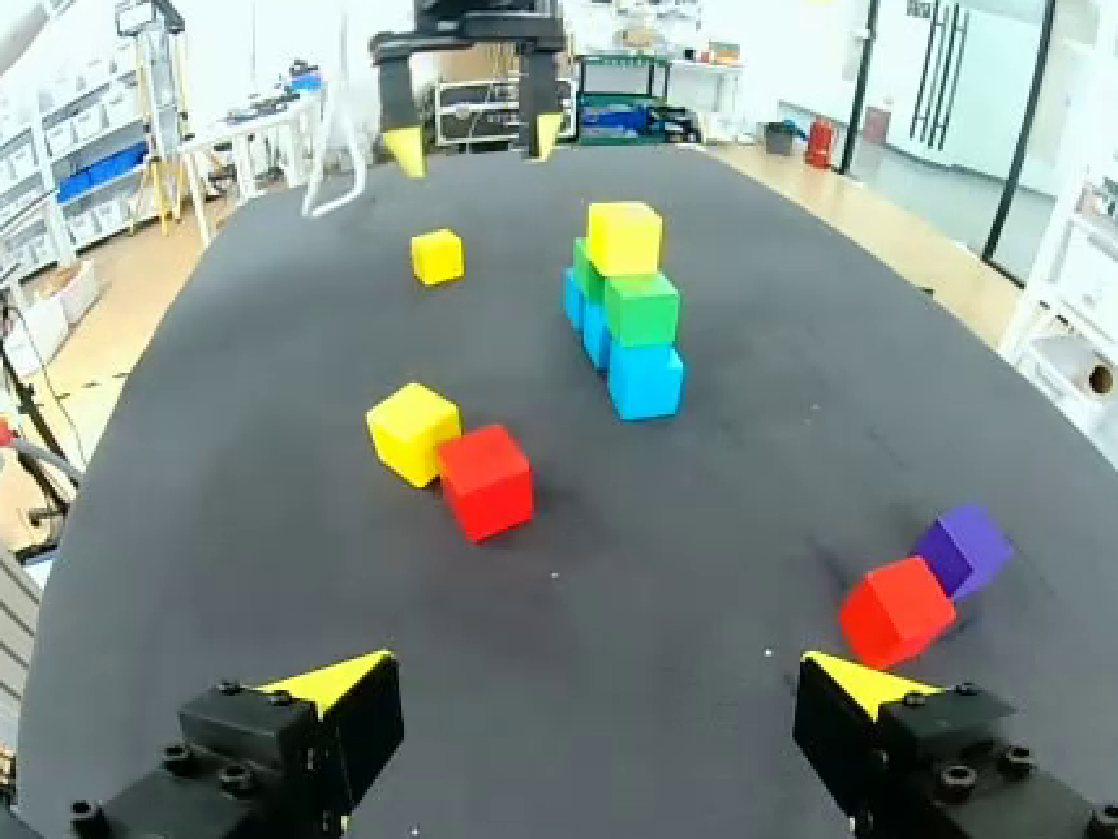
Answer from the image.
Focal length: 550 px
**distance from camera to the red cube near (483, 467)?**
About 207 millimetres.

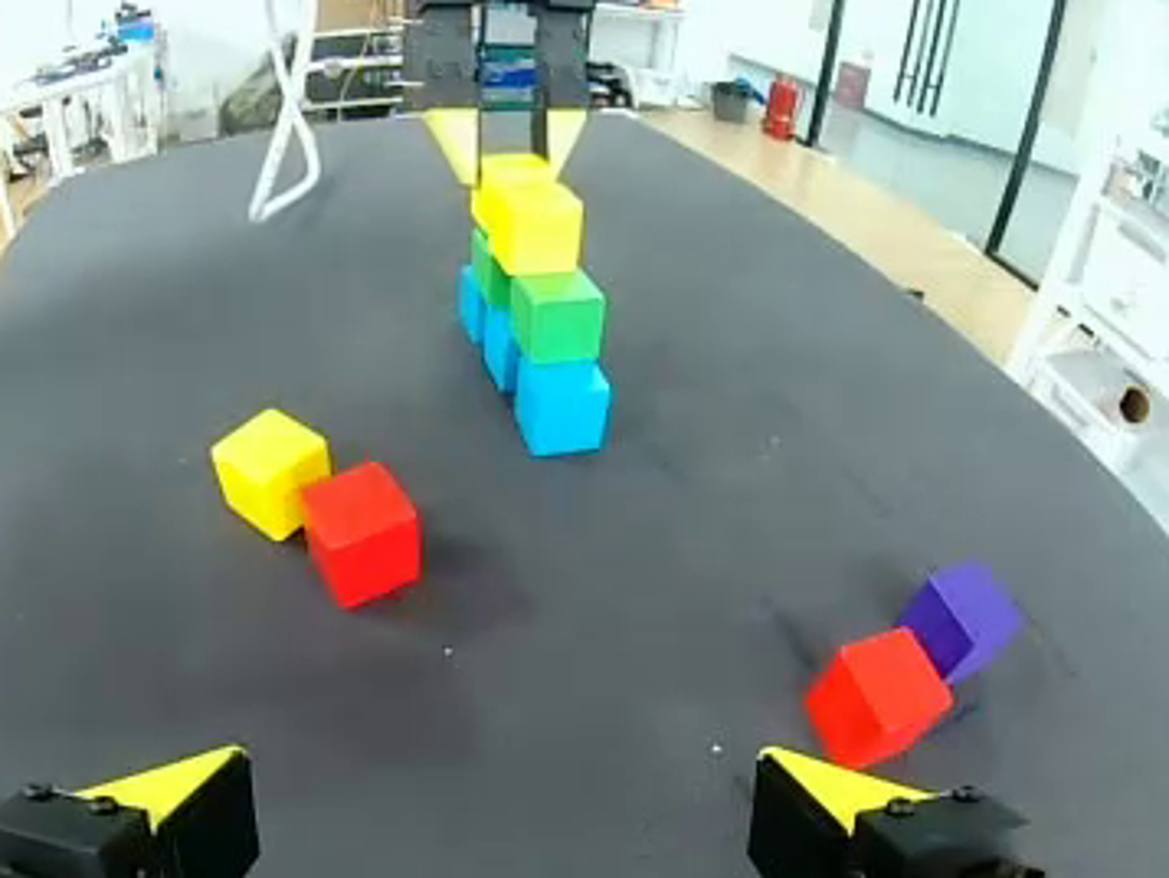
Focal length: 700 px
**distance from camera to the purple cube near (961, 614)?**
About 196 millimetres.

